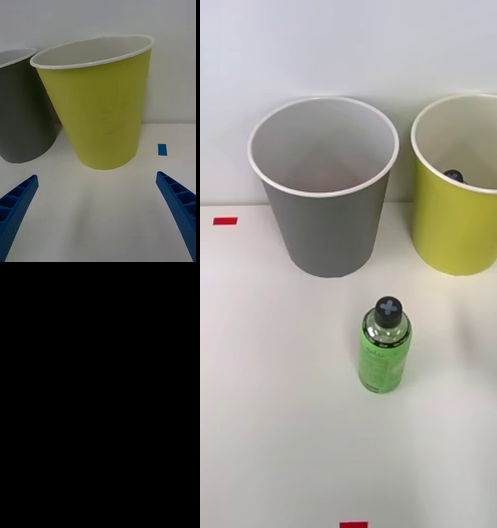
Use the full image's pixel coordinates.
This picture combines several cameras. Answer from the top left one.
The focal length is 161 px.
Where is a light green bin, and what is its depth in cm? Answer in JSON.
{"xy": [102, 103], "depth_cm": 23.6}
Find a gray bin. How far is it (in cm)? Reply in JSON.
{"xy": [20, 110], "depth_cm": 32.8}
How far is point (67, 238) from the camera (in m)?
0.255
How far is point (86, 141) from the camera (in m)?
0.301
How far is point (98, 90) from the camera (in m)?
0.221
